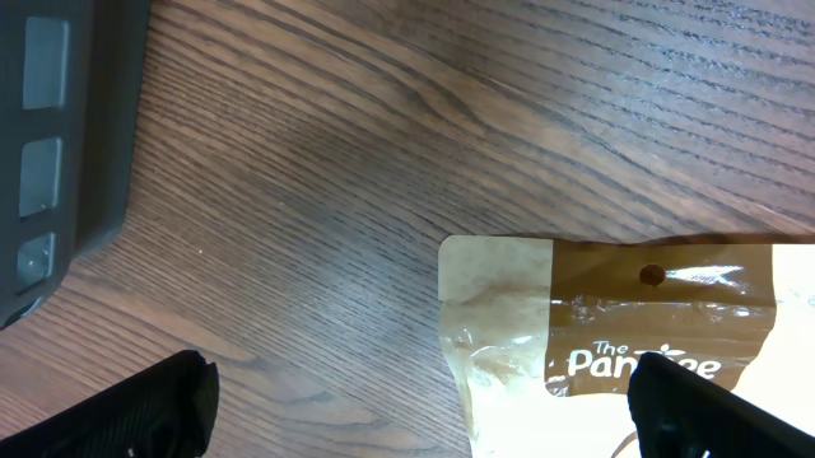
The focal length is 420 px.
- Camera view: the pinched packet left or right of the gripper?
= right
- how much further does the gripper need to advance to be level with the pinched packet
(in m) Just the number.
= 0.053
